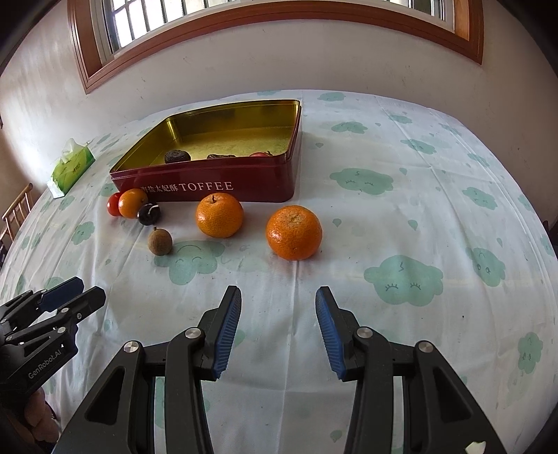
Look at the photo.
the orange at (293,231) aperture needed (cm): 4.1
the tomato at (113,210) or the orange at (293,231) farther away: tomato
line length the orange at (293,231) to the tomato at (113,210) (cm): 22.9
